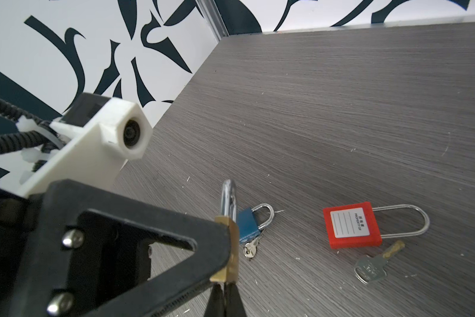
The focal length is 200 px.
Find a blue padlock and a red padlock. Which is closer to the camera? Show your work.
Blue padlock: at (250, 230), depth ≈ 26.3 cm
Red padlock: at (353, 230), depth ≈ 20.1 cm
Comparison: 20.1 < 26.3
Answer: red padlock
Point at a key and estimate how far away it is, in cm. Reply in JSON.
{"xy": [369, 267], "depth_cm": 19.6}
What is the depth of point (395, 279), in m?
0.185
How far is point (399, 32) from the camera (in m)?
0.306
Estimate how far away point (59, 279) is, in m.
0.071
